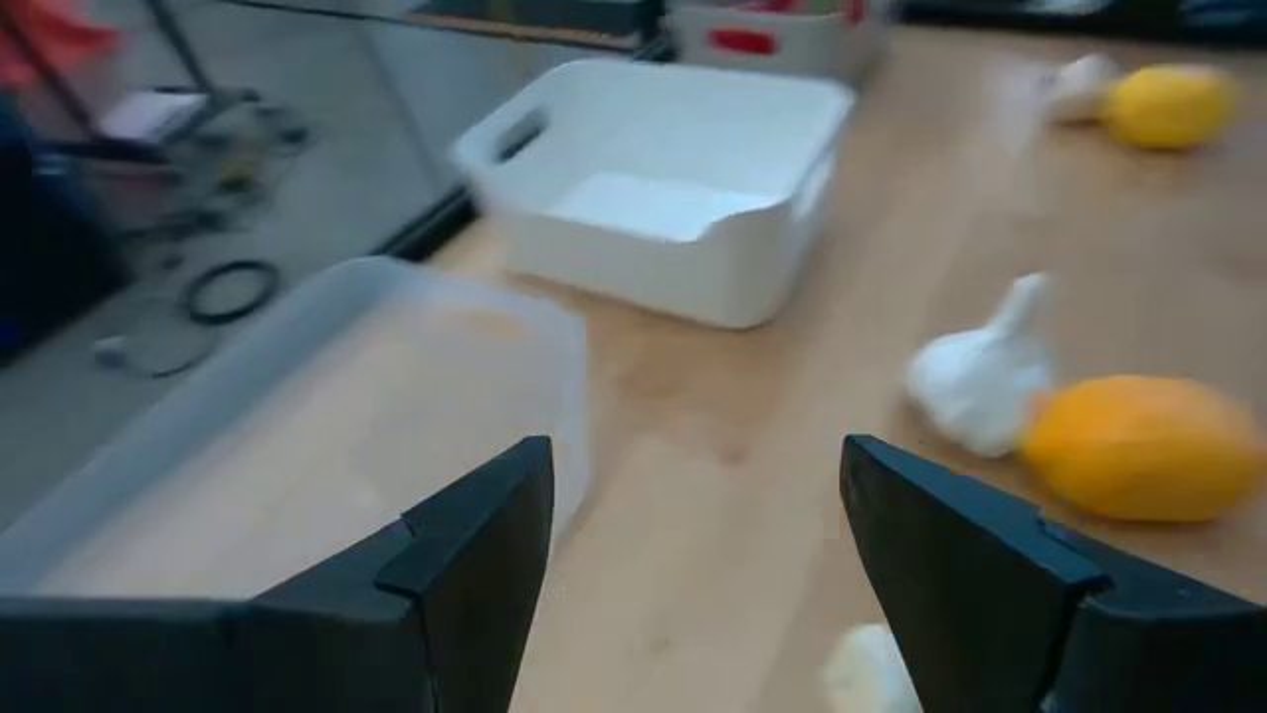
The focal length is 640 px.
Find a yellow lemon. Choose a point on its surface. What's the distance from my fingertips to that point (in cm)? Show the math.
Where the fingertips would meet: pixel (698, 475), depth ≈ 11.0 cm
Yellow lemon: pixel (1172, 101), depth ≈ 39.4 cm
Ahead = object depth - fingertip depth = 39.4 - 11.0 = 28.4 cm
Right of the fingertips ≈ 32.2 cm
Down from the fingertips ≈ -18.1 cm
Distance = √(ahead² + right² + down²) = √(28.4² + 32.2² + (-18.1)²) = 46.6 cm
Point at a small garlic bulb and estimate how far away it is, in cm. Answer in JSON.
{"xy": [978, 375], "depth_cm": 26.0}
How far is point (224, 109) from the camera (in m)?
2.62
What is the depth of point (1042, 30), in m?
0.56
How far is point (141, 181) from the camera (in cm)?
242.7
